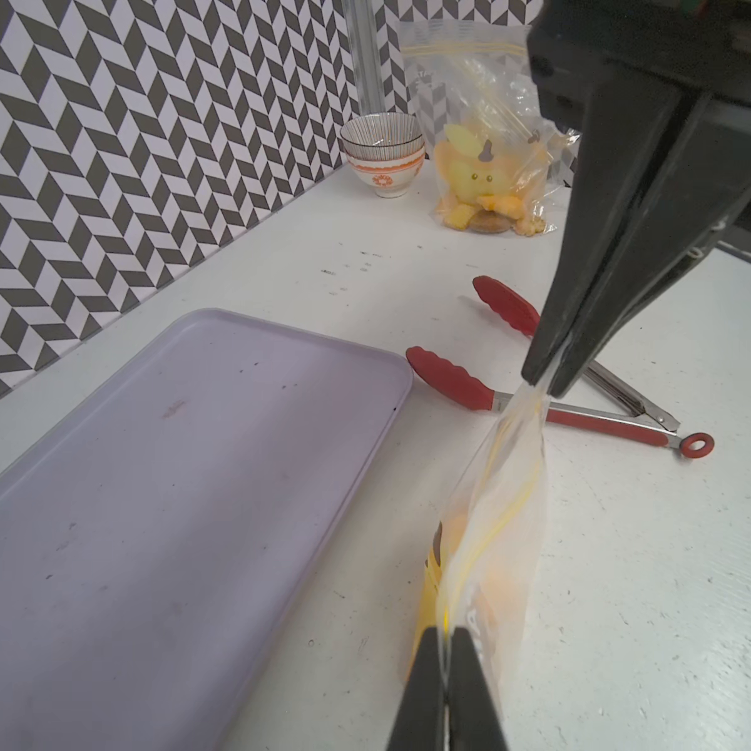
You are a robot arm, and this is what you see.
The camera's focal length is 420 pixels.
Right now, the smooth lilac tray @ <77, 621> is 282 millimeters from the gripper tips.
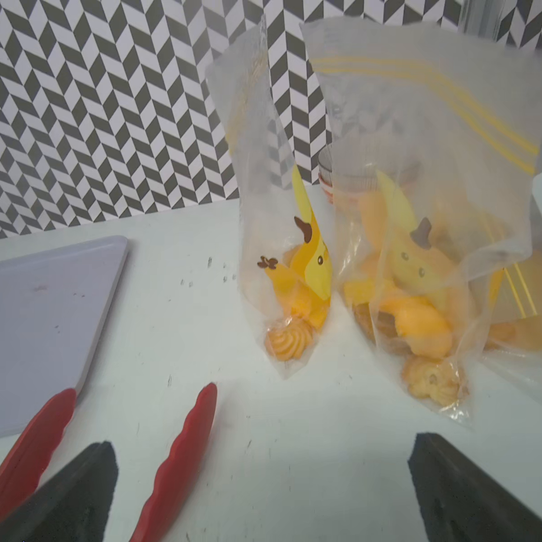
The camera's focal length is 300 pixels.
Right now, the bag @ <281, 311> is 155 millimeters from the gripper tips.
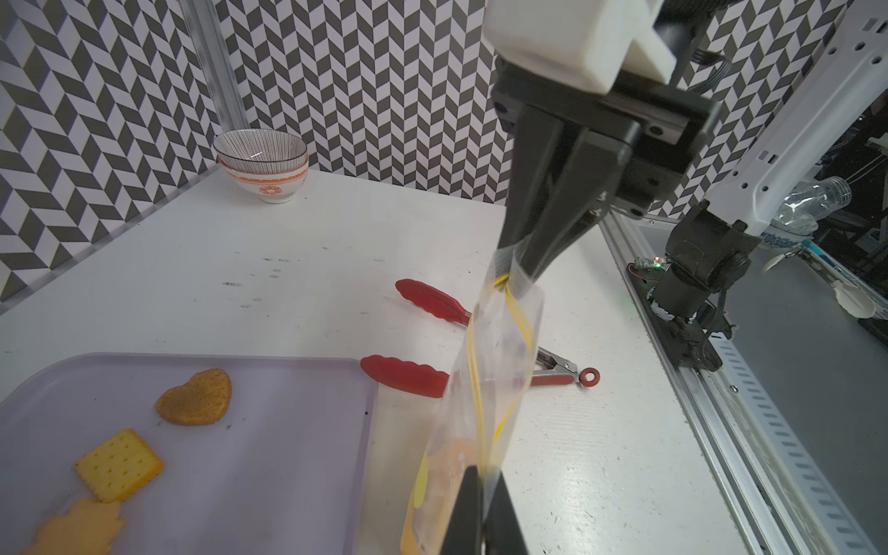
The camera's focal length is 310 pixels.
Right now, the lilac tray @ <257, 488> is 225 millimeters from the gripper tips.
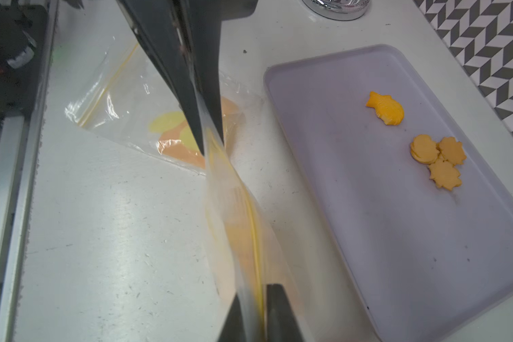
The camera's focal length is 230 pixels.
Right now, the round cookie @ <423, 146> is 370 millimeters from the gripper tips.
